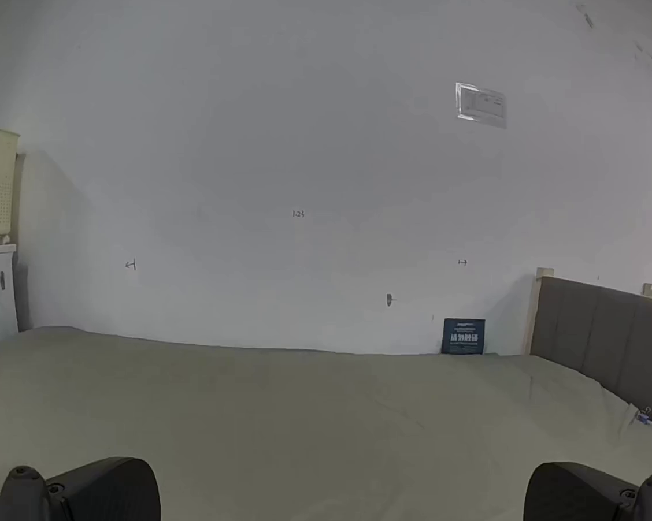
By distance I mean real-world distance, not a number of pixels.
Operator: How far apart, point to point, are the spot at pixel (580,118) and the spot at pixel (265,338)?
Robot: 161.4 centimetres
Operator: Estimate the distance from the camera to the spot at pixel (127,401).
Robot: 61.6 centimetres
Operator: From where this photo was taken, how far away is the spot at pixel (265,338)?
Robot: 116.4 centimetres
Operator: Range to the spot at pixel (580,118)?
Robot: 106.8 centimetres
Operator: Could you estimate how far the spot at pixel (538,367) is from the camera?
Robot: 93.3 centimetres
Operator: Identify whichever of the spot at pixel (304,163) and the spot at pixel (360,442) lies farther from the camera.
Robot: the spot at pixel (304,163)
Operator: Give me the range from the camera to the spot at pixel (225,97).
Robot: 114.9 centimetres
